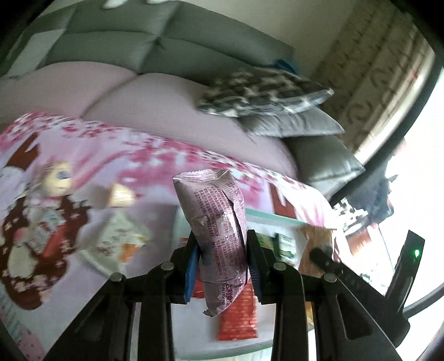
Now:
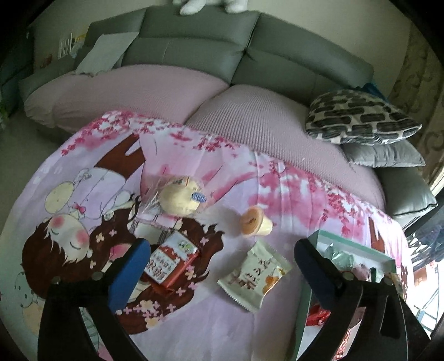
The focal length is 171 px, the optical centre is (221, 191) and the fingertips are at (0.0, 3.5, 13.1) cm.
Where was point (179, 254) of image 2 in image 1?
[50, 228]
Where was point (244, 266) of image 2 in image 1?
[101, 235]
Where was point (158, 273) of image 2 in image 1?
[38, 247]
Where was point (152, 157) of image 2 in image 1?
[45, 150]
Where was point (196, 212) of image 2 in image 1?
[70, 191]
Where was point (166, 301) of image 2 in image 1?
[51, 274]
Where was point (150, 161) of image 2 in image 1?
[42, 154]
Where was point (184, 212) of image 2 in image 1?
[56, 192]
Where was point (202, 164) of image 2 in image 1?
[82, 149]
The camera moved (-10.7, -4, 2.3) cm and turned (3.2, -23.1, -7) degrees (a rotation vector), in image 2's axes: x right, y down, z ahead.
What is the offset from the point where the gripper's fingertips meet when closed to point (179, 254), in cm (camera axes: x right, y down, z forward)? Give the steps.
In image 1: (50, 228)
Lens distortion: noticeable, but triangulation still works here
With the camera's turn undone = (50, 228) rotated by (-3.2, 23.1, 7) degrees = (149, 215)
Shift in y = 215 - 254 = -39 px
Pixels from centre = 215 - 191 = 24 px
Depth = (focal length * move down - pixels from centre * move ahead) / shift = (171 * (-4) - 24 * 2.3) / (-39) = (-684 - 55.2) / (-39) = -739.2 / (-39) = 19.0 cm
Right of the camera ~ -5.0 cm
Down from the camera ~ 7.5 cm
Offset = (right, down, depth) - fingertips = (-5.0, 7.5, 19.0) - (0.0, 3.5, 13.1) = (-5.0, 4.0, 5.9) cm
Would the fingertips close on that exact spot? no
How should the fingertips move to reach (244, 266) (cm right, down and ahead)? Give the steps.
In image 1: (101, 235)
Lens distortion: too large to triangulate
Depth by eye ~ 19.5 cm
Right of the camera ~ 2.9 cm
Down from the camera ~ 9.2 cm
Offset = (right, down, depth) - fingertips = (2.9, 9.2, 19.5) - (0.0, 3.5, 13.1) = (2.9, 5.7, 6.4) cm
Would the fingertips close on that exact spot? no
